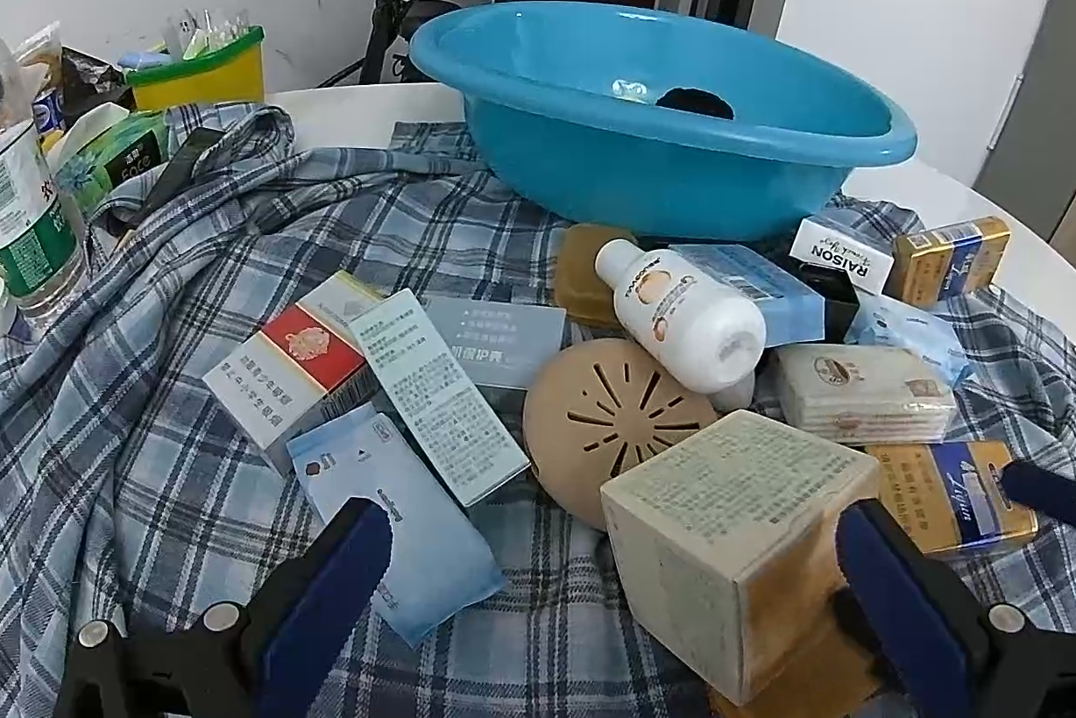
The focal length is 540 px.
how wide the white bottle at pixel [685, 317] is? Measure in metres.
I'd say 0.036 metres.

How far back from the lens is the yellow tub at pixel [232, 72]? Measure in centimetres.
Close to 34.0 centimetres.

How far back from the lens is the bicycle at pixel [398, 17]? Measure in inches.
Roughly 29.1 inches.

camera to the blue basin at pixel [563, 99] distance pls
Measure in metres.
Somewhere near 0.210 metres.

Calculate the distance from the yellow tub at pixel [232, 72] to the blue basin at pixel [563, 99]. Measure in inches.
Looks like 14.4 inches.

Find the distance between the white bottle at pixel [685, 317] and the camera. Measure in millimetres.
That's 185 millimetres.

